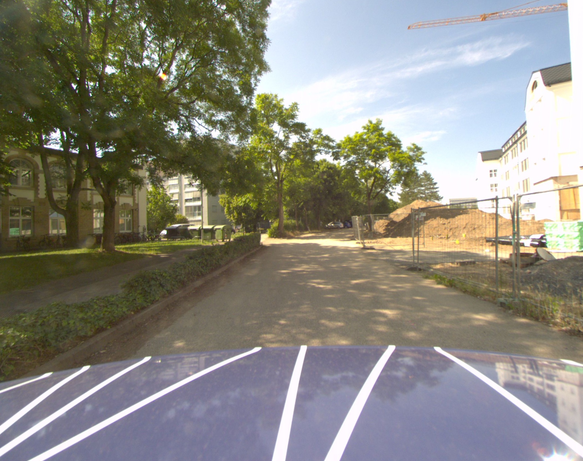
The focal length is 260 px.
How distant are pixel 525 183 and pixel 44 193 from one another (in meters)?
71.7

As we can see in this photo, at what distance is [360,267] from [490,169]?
79.2 meters

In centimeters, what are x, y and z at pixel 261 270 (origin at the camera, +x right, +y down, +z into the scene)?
(-104, 143, 963)

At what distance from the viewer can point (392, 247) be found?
15.6 m

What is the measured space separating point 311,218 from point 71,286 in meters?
41.0

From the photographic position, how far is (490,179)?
67.3 meters

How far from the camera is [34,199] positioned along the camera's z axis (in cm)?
2031

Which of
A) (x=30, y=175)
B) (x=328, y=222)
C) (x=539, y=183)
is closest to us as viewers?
(x=30, y=175)

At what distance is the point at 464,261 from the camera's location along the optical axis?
34.0ft

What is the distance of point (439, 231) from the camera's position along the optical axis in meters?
20.4

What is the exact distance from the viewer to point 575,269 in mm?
6030

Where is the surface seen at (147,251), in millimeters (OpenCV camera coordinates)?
(-8062, 1177, 15249)

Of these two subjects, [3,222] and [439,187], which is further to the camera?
[439,187]

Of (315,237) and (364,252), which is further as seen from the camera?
(315,237)

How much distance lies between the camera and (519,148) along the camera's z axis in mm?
50407

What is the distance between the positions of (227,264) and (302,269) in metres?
2.74

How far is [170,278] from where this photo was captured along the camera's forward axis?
240 inches

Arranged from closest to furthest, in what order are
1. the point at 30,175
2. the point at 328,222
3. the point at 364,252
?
the point at 364,252, the point at 30,175, the point at 328,222

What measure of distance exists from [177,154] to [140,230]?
77.1 ft

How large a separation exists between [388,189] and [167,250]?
71.1ft

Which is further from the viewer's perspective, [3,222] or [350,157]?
[350,157]

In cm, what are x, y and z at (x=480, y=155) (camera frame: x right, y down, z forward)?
(5493, -2163, 7134)

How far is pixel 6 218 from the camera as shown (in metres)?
19.0
